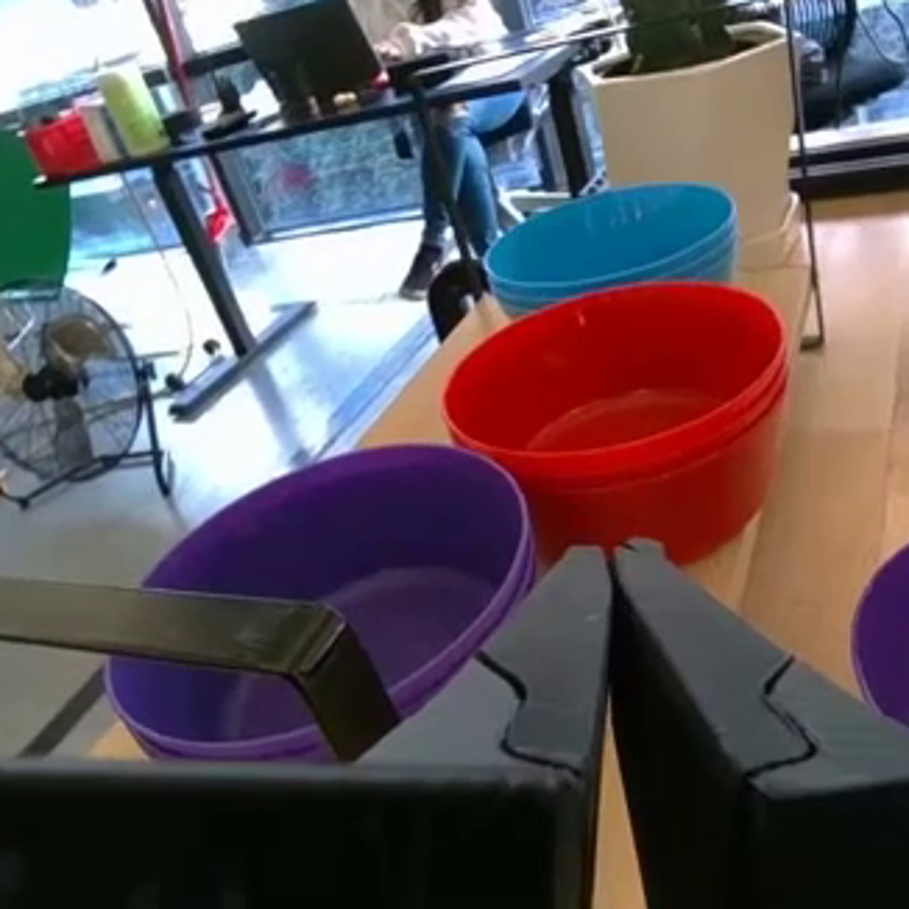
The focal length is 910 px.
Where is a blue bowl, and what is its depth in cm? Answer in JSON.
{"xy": [623, 235], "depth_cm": 46.8}
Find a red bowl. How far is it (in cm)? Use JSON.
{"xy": [623, 377], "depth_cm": 37.1}
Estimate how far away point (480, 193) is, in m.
2.989
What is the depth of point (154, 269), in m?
3.774
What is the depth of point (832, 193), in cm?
69.6
